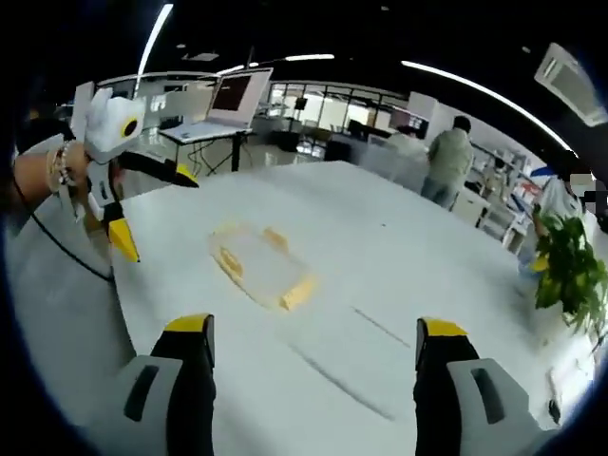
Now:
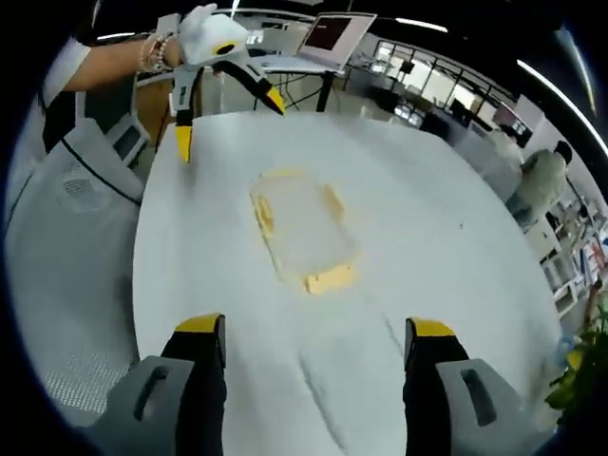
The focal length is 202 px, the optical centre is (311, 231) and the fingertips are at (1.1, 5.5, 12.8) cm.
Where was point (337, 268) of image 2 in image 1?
[300, 285]
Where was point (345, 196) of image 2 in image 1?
[284, 231]
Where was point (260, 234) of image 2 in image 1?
[230, 280]
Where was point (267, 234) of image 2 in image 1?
[237, 278]
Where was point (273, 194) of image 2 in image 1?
[231, 244]
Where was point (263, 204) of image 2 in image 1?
[227, 254]
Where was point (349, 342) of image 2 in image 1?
[332, 332]
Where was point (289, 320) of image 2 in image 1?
[282, 335]
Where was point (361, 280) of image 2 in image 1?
[323, 289]
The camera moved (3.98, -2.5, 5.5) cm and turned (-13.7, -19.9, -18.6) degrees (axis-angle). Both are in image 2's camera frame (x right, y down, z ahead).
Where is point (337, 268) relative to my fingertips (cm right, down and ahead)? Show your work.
In image 1: (300, 285)
Lens distortion: small
Corrected for the turn = (300, 285) rotated by (13.7, 19.9, 18.6) degrees = (361, 242)
Parallax in y = 242 - 268 = -26 px
Pixels from centre = 242 - 231 = 11 px
Depth = (focal length * move down - pixels from centre * move ahead) / parallax = (202 * (-2.5) - 11 * 5.5) / (-26) = (-505 - 60.5) / (-26) = -565.5 / (-26) = 21.8 cm
Right of the camera = (x - centre x) * depth / focal length = (337 - 311) * 21.8 / 202 = 2.8 cm
Down from the camera = (y - centre y) * depth / focal length = (268 - 231) * 21.8 / 202 = 4.0 cm
From the fingertips = (right, down, depth) - fingertips = (2.8, 4.0, 21.8) - (1.1, 5.5, 12.8) = (1.7, -1.5, 9.0) cm
Between the fingers? no
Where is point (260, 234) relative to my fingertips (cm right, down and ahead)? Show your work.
In image 1: (230, 280)
Lens distortion: too large to triangulate
Depth ≈ 24.3 cm
Right of the camera ≈ -6.3 cm
Down from the camera ≈ 0.3 cm
From the fingertips = (right, down, depth) - fingertips = (-6.3, 0.3, 24.3) - (1.1, 5.5, 12.8) = (-7.4, -5.2, 11.5) cm
Between the fingers? no
